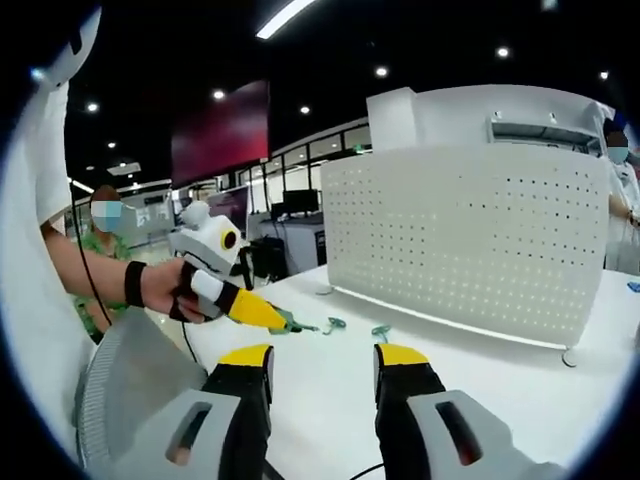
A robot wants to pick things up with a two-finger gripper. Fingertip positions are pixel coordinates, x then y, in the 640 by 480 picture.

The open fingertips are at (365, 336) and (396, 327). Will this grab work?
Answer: Yes

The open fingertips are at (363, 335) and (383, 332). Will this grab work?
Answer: No

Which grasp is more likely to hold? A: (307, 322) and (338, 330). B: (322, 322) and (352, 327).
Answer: B

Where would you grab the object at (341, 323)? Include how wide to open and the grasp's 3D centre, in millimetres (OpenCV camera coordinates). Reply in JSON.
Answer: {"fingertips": [[322, 321], [353, 327]], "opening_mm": 76, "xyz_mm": [31, 170, 441]}

